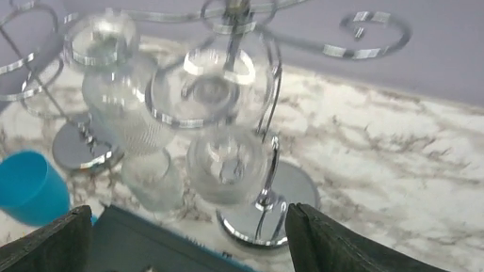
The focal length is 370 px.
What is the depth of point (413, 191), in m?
0.503
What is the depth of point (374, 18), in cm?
53.8
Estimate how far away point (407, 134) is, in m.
0.555
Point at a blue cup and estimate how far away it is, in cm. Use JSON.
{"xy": [24, 185], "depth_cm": 49.0}
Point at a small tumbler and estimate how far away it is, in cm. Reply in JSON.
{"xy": [156, 192], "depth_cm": 48.2}
